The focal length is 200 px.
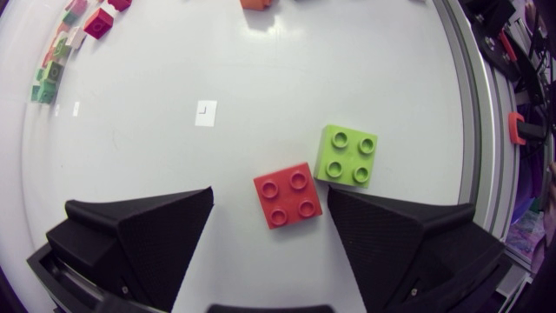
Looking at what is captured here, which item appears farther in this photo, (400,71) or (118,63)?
(118,63)

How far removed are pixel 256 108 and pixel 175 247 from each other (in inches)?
3.79

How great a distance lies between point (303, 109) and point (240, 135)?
4.5 cm

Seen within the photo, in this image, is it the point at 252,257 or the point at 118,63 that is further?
the point at 118,63

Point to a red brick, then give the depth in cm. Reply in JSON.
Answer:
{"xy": [288, 195], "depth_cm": 10.4}

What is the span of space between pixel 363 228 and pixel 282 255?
0.240 ft

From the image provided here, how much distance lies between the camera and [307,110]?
0.413 feet

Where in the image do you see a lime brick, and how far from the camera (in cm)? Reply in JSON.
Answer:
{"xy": [348, 156], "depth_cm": 10.2}

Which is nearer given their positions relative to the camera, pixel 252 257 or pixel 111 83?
pixel 252 257

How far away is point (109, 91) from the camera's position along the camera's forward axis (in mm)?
146

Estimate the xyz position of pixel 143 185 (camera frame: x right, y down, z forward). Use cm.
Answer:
(-10.2, 3.5, 13.3)

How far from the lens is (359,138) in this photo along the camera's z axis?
102mm

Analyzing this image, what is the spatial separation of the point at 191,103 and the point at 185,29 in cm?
7.3

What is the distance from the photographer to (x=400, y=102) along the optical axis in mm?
120

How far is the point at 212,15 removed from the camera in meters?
0.140

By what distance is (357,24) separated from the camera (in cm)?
12.8

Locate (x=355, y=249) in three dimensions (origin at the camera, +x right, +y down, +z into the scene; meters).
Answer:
(0.039, 0.048, 0.074)

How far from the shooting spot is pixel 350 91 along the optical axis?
4.90 inches

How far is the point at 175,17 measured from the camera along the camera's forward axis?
14.4 cm
